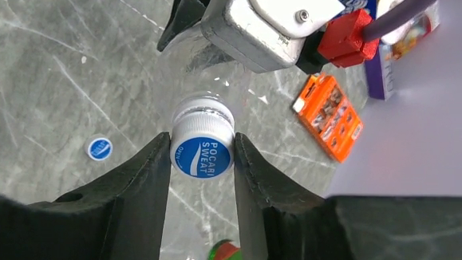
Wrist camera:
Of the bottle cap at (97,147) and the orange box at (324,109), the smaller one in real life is the bottle cap.
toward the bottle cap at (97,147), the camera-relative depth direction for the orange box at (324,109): closer
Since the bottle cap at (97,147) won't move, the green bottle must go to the left in the image to meet it.
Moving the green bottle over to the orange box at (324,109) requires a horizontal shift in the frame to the right.
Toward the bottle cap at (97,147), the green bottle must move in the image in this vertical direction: up.
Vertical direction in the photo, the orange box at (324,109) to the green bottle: down.
